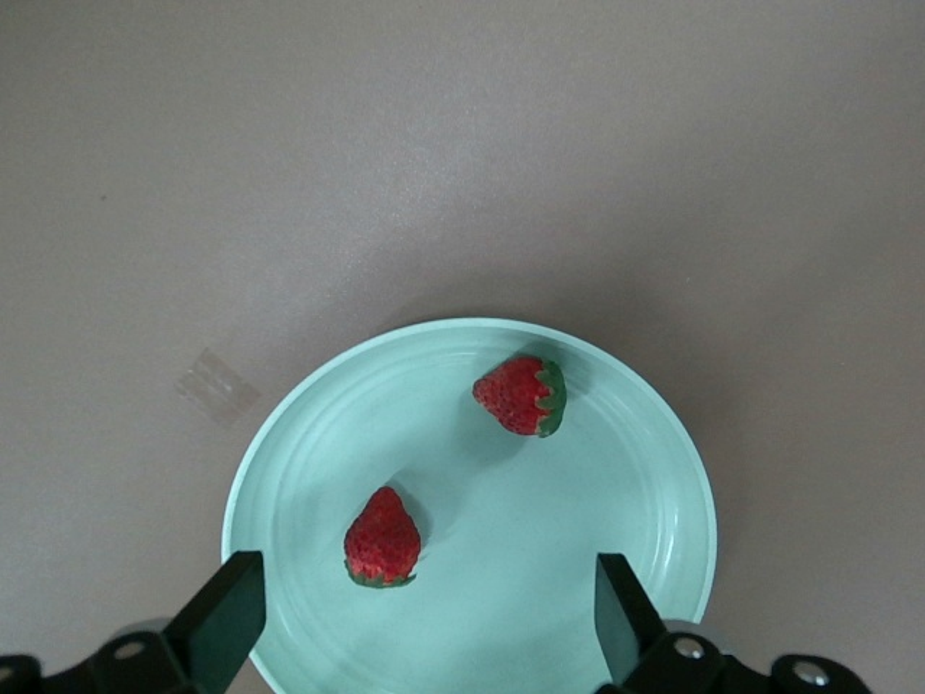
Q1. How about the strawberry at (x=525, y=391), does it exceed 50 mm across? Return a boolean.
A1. false

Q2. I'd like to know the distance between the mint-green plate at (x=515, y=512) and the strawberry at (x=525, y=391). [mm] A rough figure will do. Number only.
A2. 63

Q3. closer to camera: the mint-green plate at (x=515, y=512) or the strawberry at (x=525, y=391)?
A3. strawberry

